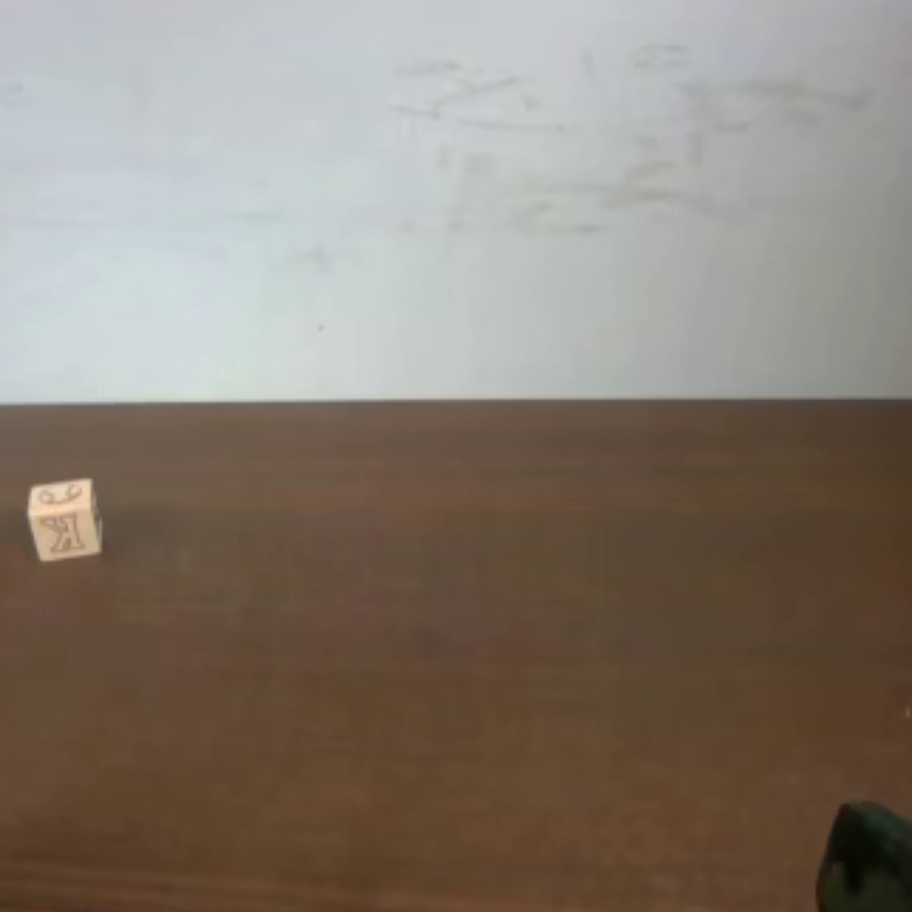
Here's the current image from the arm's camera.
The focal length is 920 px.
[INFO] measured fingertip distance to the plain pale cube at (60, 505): 15.6 inches
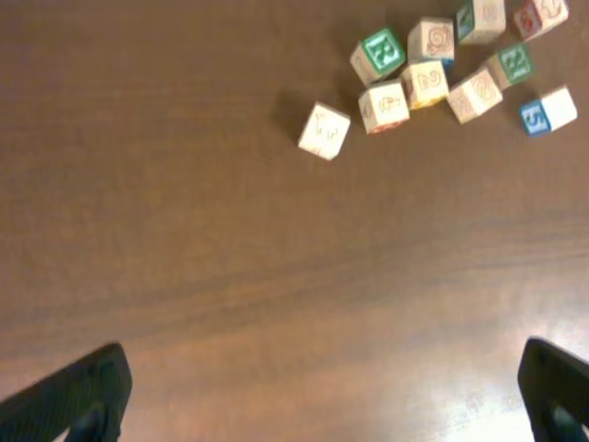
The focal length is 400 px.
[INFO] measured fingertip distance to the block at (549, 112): 13.9 inches
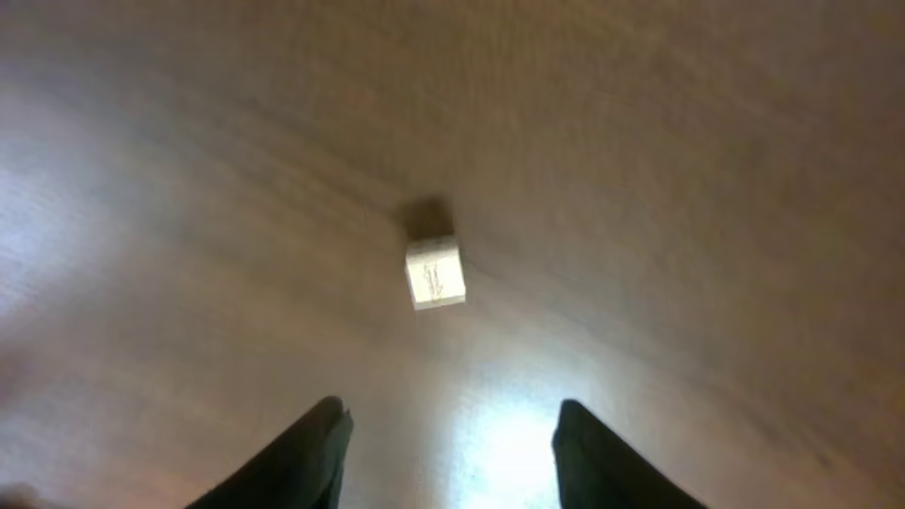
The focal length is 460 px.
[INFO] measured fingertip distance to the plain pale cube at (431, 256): 6.6 inches
